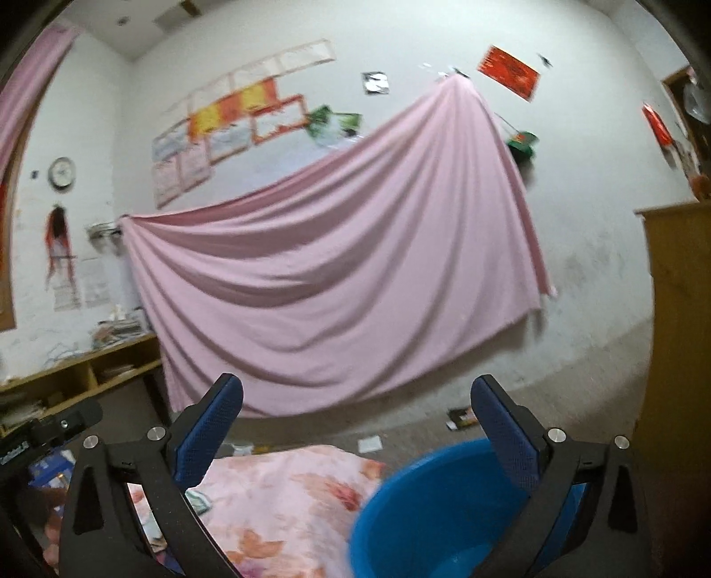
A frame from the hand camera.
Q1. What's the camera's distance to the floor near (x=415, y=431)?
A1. about 104.3cm

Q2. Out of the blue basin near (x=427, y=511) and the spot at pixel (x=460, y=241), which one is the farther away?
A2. the spot at pixel (x=460, y=241)

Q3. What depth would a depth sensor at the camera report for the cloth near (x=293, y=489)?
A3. about 25.9cm

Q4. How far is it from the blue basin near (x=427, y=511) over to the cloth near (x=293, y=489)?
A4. about 19.3cm

